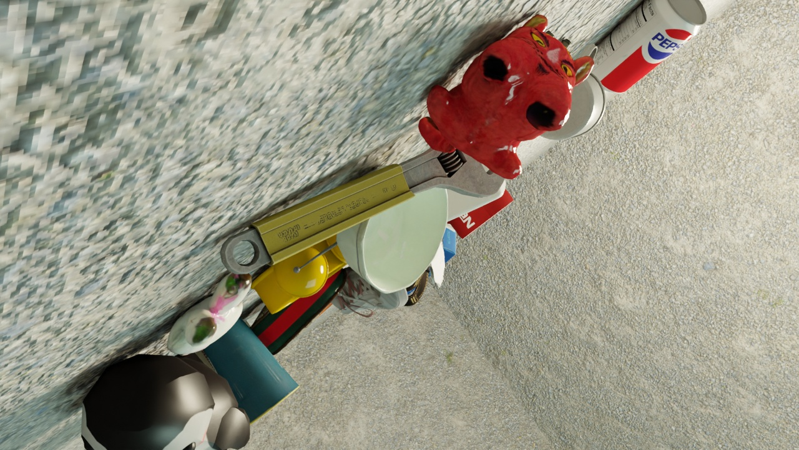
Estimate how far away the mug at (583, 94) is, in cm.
65.9
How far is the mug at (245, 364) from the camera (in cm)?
72.4
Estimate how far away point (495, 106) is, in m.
0.374
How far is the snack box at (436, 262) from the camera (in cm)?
103.2
